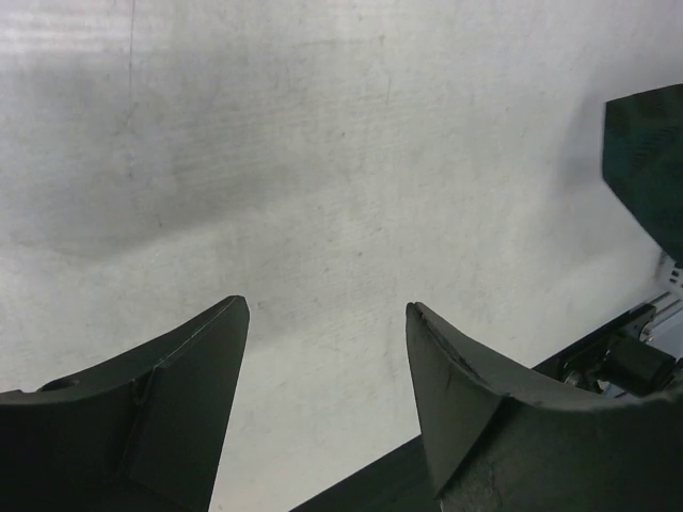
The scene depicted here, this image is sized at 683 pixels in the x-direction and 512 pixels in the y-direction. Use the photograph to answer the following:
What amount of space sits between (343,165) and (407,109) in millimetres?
52

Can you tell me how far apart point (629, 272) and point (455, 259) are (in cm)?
30.4

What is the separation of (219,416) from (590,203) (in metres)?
0.393

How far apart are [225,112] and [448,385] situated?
0.161 meters

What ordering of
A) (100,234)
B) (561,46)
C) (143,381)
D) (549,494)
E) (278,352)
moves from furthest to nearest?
1. (561,46)
2. (278,352)
3. (100,234)
4. (143,381)
5. (549,494)

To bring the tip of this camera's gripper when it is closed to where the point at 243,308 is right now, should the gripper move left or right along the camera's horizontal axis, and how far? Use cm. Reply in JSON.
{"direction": "left", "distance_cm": 2.9}

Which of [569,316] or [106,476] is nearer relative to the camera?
[106,476]

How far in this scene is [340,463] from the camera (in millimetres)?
331

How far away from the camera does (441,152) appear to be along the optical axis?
27.2 centimetres

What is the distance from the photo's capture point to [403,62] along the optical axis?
0.234 metres

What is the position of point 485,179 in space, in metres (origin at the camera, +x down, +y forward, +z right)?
(-0.059, 0.302, 0.105)

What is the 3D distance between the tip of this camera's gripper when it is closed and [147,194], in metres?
0.103

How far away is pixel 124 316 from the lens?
8.00 inches

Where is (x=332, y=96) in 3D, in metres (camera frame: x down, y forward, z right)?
(-0.086, 0.220, -0.004)

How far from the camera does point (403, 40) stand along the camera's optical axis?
0.229 meters

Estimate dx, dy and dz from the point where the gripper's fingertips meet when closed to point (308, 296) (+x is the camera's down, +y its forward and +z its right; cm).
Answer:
(0.4, 10.8, -1.4)

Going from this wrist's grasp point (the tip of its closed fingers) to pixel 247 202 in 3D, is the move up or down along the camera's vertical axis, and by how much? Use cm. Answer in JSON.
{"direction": "up", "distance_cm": 4.7}

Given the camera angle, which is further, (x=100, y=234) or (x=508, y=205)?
(x=508, y=205)

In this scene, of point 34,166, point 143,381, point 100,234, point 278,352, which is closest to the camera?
point 143,381

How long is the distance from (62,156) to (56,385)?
0.425 ft

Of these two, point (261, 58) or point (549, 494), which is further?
point (261, 58)

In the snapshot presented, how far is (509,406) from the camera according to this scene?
0.059 metres

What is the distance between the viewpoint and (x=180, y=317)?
8.62 inches

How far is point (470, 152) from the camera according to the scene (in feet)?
0.934

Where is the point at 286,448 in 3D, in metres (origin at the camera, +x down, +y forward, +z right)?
(0.132, 0.293, -0.037)

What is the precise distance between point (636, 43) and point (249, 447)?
0.431 metres

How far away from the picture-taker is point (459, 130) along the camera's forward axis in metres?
0.273
